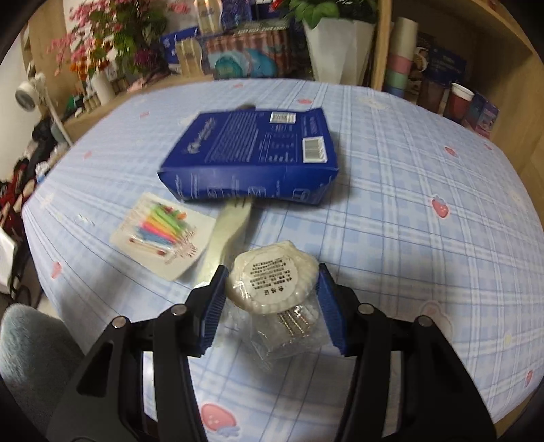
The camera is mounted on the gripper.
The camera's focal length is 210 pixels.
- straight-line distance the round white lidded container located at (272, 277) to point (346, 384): 90 mm
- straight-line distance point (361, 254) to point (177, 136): 295 mm
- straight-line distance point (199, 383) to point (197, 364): 14 mm
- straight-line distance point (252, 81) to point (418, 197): 426 mm
